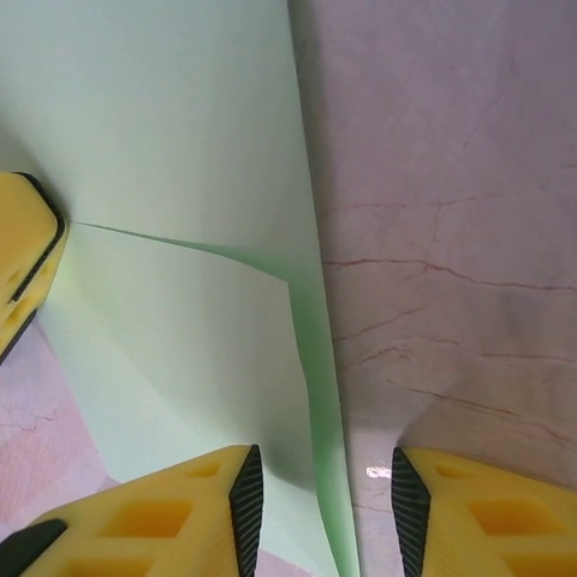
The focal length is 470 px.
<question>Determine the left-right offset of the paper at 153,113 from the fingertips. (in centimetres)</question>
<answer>3.0 centimetres to the left.</answer>
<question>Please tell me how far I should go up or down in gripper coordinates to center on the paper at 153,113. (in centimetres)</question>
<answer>6.4 centimetres up.</answer>
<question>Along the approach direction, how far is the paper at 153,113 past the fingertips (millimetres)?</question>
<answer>Around 18 millimetres.</answer>
